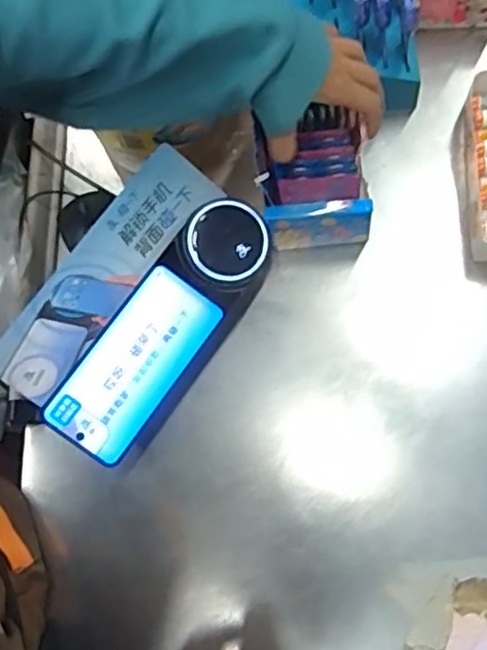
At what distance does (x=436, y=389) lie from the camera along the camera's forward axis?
56.4 cm

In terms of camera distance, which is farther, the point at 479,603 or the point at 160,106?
the point at 479,603

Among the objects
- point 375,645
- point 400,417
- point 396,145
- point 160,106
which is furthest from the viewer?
point 396,145

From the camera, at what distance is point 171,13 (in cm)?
37.8

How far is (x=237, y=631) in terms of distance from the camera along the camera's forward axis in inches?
20.66

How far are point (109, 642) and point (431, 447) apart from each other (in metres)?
0.305

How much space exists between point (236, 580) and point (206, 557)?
3.0 centimetres

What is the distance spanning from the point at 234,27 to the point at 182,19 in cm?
3.3

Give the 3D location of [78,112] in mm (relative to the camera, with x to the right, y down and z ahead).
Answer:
(-113, -146, 440)

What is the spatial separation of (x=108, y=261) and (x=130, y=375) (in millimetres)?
96

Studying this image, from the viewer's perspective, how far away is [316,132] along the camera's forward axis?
50.3 centimetres

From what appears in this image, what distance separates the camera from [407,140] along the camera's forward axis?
0.622 m

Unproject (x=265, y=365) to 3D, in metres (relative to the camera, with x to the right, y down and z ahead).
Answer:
(0.020, 0.035, 0.573)

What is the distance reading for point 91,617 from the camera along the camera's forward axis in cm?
54.0

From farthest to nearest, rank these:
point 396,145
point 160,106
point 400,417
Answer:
point 396,145 > point 400,417 > point 160,106

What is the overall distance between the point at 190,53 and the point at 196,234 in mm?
175

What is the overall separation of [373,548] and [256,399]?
153mm

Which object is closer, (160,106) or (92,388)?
(160,106)

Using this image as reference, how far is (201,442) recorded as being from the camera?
56.4cm

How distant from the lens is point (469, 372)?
22.26 inches

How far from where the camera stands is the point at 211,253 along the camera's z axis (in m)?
0.544

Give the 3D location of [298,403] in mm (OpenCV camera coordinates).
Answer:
(48, 67, 565)

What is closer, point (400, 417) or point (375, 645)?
point (375, 645)
